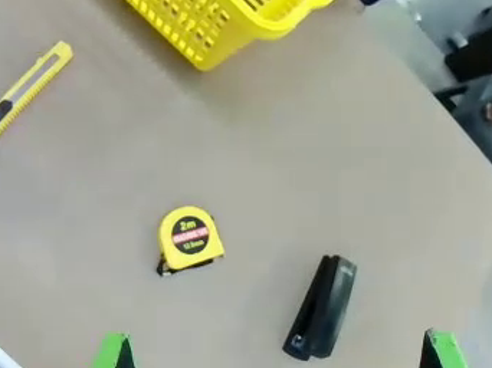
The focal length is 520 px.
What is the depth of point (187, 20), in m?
0.487
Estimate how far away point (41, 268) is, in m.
0.470
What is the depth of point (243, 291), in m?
0.550
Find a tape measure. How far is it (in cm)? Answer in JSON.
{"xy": [190, 242], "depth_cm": 51.4}
